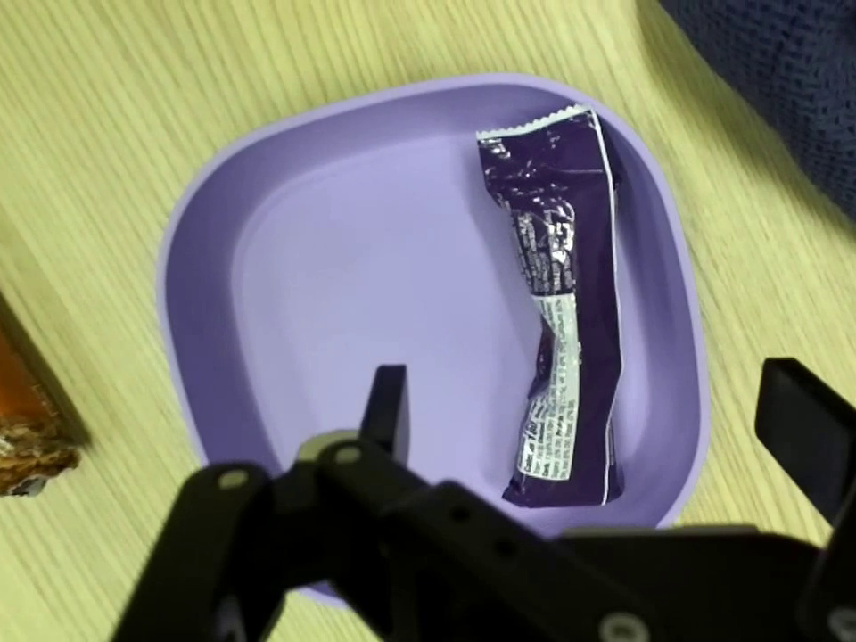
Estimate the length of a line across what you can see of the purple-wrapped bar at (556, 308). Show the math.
Real span ≈ 13.8 cm
Edges: (542, 117), (571, 504)
Span in pixels = √((571 - 542)² + (504 - 117)²) = 388 px
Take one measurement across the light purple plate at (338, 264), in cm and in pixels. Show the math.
Real span ≈ 18.3 cm
Edges: (164, 336), (693, 289)
Span in pixels = √((693 - 164)² + (336 - 289)²) = 531 px
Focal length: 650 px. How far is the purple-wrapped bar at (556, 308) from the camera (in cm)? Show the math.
Distance = focal length · real span / span in pixels = 650 · 13.8 / 388 = 23.1 cm
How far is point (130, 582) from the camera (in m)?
0.280
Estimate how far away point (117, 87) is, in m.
0.244
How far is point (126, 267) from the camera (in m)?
0.256
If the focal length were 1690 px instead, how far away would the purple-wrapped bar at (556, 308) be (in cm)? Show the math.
Distance = focal length · real span / span in pixels = 1690 · 13.8 / 388 = 60.1 cm
